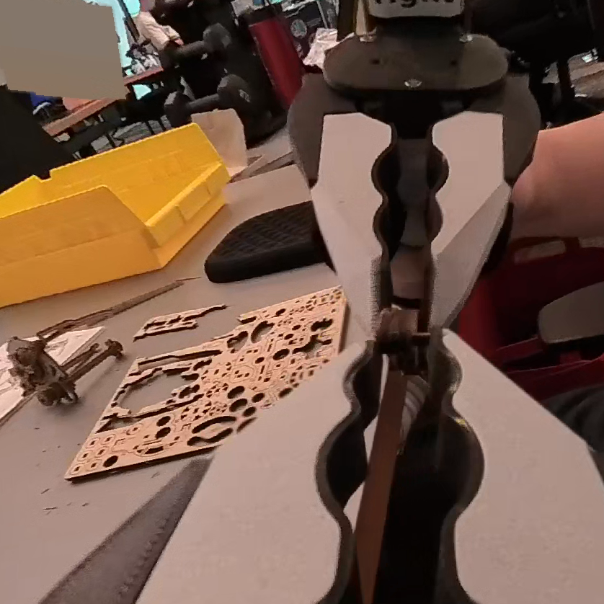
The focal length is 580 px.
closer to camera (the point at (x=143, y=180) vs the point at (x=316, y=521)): the point at (x=316, y=521)
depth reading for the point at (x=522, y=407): 4 inches
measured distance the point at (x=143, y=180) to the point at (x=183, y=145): 3 inches
